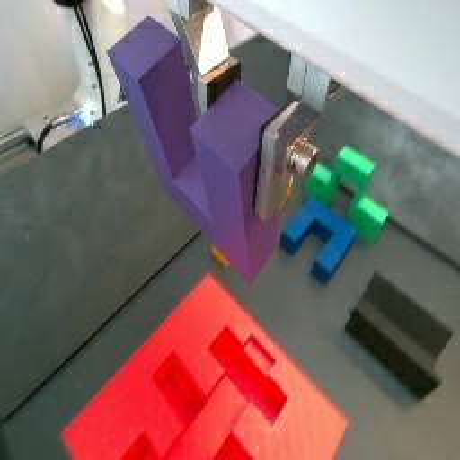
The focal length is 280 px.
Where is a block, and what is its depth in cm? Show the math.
Pixel: (410, 326)
Opposite edges: (379, 358), (423, 311)
Apparent size = sqrt((423 - 379)^2 + (358 - 311)^2) = 64 px
Actual size: about 9.2 cm
Distance from the camera = focal length * actual size / apparent size = 280 * 9.2 / 64 = 40.2 cm
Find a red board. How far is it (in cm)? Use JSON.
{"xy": [209, 383], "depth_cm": 34.1}
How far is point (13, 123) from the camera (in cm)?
64.5
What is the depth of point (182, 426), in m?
0.32
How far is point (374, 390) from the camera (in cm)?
39.4
